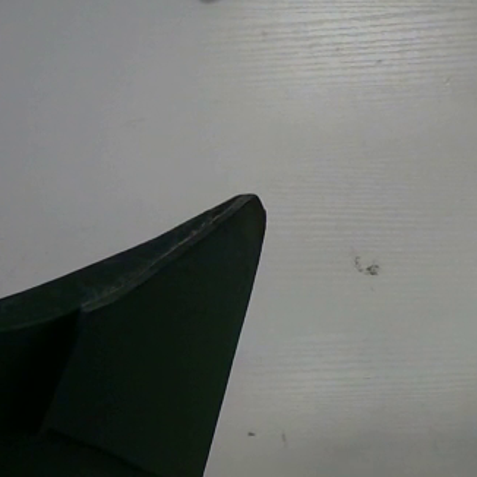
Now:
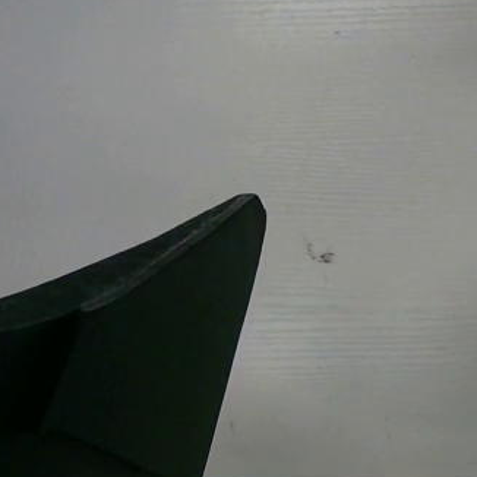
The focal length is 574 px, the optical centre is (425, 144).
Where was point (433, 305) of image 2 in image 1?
[475, 313]
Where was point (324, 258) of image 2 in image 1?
[370, 270]
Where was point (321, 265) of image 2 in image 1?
[367, 277]
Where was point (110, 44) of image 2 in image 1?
[177, 79]
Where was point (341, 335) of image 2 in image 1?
[388, 345]
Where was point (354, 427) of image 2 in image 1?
[402, 439]
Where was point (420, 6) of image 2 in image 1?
[453, 34]
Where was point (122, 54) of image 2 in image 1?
[187, 88]
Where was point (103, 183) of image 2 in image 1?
[167, 205]
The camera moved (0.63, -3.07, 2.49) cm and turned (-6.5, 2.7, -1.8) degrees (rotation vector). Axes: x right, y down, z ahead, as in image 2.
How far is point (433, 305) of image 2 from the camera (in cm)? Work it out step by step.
Same point in image 1: (475, 313)
Lens distortion: small
Corrected for the turn = (475, 313) rotated by (6.5, -2.7, 1.8) degrees = (443, 245)
Shift in y = 245 - 305 = -60 px
Pixels from centre = 245 - 144 = 101 px
Depth = (focal length * move down - pixels from centre * move ahead) / shift = (574 * (-3.07) - 101 * 2.49) / (-60) = (-1762.18 - 251.49) / (-60) = -2013.67 / (-60) = 33.6 cm
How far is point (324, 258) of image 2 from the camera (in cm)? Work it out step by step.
Same point in image 1: (370, 270)
Lens distortion: small
Corrected for the turn = (370, 270) rotated by (6.5, -2.7, 1.8) degrees = (341, 201)
Shift in y = 201 - 258 = -57 px
Pixels from centre = 201 - 144 = 57 px
Depth = (focal length * move down - pixels from centre * move ahead) / shift = (574 * (-3.07) - 57 * 2.49) / (-57) = (-1762.18 - 141.93) / (-57) = -1904.11 / (-57) = 33.4 cm
